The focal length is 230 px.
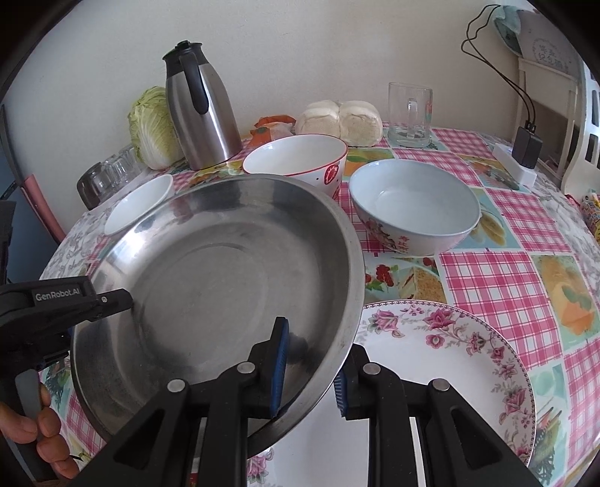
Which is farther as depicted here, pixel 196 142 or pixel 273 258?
pixel 196 142

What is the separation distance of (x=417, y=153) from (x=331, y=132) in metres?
0.145

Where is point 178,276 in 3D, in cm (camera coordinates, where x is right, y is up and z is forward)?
(-10.7, -1.1, 17.5)

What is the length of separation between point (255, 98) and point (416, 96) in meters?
0.387

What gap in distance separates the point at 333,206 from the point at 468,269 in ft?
0.454

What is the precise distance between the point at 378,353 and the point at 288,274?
0.079m

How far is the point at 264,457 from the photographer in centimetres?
9.4

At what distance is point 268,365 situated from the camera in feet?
0.256

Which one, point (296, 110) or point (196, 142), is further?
point (296, 110)

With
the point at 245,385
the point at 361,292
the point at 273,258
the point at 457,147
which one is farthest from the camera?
the point at 457,147

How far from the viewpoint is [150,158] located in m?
0.406

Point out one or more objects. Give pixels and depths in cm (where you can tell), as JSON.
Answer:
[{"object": "steel plate", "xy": [210, 284], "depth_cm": 16.3}, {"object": "red-patterned bowl", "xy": [296, 157], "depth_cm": 26.7}, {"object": "floral plate", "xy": [450, 359], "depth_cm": 11.9}, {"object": "steel thermos jug", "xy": [202, 109], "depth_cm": 28.3}, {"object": "cabbage", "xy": [153, 127], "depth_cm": 35.5}, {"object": "white chair", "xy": [585, 124]}]

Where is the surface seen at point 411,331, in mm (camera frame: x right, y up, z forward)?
(70, -44, 133)

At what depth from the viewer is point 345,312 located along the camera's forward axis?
9.3 centimetres

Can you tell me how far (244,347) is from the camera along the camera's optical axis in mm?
128

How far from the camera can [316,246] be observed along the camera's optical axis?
0.504 feet

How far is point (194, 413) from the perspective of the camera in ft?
0.198

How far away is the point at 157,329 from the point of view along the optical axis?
14.4 centimetres
